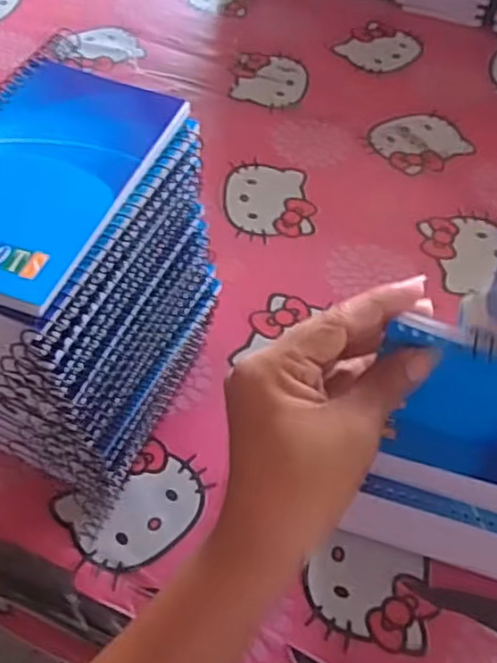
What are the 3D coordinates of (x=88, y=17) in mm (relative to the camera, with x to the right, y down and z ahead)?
(-167, -329, 705)

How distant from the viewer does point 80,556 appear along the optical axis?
39.4 centimetres

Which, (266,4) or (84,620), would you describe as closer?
(84,620)

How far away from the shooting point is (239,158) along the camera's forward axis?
589 mm

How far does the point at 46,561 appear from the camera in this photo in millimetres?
389

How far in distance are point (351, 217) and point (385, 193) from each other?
1.65 inches

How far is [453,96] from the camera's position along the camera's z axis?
65.2cm

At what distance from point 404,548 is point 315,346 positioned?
18.0 cm

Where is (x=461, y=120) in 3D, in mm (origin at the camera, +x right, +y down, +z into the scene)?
(191, -192, 635)

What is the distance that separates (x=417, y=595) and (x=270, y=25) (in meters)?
0.556

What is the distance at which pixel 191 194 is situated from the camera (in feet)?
1.131

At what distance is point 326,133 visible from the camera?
0.614 meters

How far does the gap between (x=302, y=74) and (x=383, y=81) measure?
2.99 inches

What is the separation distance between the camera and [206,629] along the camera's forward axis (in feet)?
0.932

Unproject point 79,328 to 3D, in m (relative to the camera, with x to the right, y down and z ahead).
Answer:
(-0.069, -0.001, 0.280)

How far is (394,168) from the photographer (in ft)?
1.952

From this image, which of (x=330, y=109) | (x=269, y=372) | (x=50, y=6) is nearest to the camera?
(x=269, y=372)

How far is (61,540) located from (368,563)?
0.175 meters

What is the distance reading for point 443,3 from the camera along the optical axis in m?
0.708

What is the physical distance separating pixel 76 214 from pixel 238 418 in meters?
0.107

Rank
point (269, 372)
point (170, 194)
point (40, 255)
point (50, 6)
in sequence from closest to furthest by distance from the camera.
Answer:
point (40, 255) < point (269, 372) < point (170, 194) < point (50, 6)

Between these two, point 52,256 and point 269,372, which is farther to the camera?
point 269,372

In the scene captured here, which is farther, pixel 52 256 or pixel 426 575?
pixel 426 575
